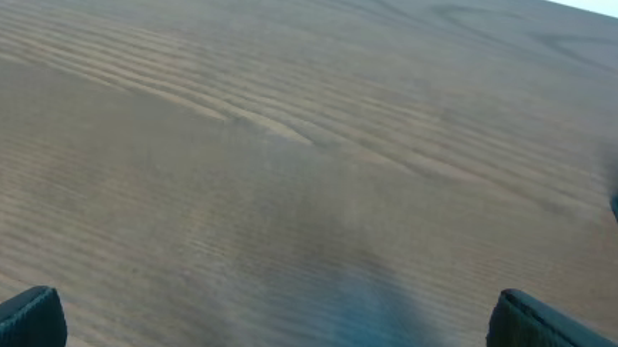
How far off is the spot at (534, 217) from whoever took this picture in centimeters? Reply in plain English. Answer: Close to 31.9cm.
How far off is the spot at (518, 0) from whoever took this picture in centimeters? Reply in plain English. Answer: Close to 54.9cm.
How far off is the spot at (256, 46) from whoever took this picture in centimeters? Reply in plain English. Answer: Close to 39.0cm.
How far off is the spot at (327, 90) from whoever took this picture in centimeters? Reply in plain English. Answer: Close to 36.8cm.
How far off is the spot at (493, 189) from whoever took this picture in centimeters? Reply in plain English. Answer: Close to 32.9cm.
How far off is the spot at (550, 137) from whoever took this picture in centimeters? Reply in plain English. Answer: Close to 38.0cm.
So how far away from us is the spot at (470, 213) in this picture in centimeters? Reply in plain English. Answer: The camera is 31.0cm from the spot at (470, 213).
